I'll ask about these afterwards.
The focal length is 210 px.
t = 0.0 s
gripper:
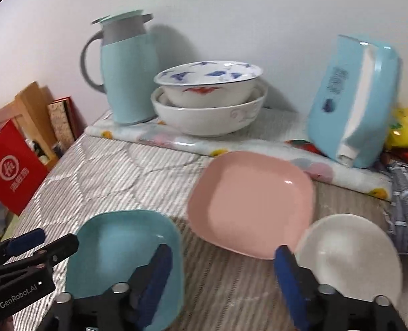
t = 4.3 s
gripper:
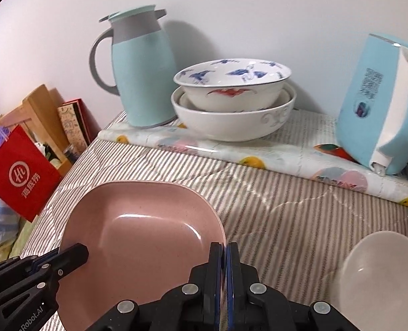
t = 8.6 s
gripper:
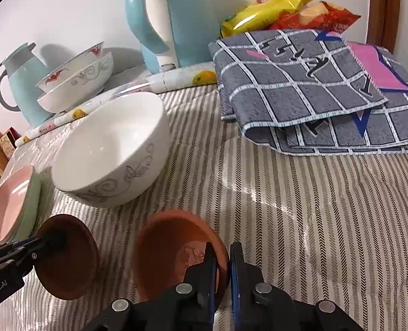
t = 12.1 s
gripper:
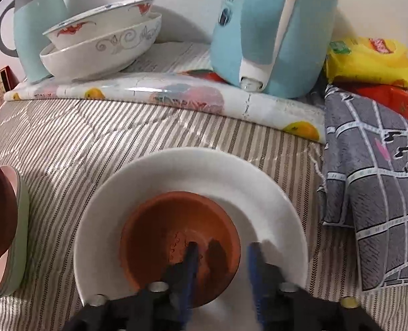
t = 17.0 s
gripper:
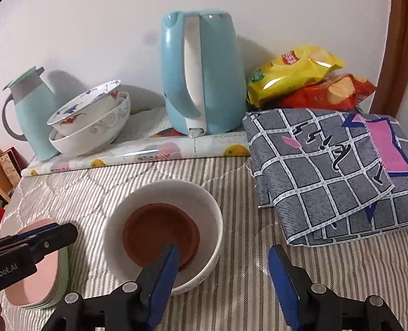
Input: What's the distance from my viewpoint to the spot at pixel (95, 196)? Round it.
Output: 31 centimetres.
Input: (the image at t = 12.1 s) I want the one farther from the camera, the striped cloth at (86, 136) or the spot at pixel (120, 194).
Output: The striped cloth at (86, 136).
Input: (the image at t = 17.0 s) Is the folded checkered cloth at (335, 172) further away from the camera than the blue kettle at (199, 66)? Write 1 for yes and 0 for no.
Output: 0
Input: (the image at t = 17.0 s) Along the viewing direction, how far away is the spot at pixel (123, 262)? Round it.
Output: 17 centimetres.
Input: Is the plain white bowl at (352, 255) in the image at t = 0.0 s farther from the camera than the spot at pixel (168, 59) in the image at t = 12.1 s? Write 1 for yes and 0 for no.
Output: 0
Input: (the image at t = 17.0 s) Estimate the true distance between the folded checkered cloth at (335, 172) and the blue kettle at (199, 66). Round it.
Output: 22 centimetres.
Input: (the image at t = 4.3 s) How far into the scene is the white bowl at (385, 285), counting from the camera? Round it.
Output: 13 centimetres.
